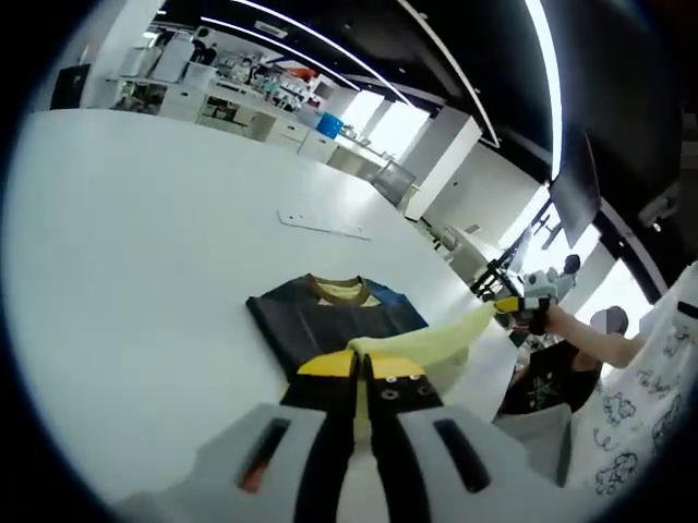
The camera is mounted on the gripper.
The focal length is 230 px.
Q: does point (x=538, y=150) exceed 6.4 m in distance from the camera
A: No.
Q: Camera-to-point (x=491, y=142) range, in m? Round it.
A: About 4.3 m.
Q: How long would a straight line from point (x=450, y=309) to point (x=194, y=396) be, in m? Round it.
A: About 0.6 m.
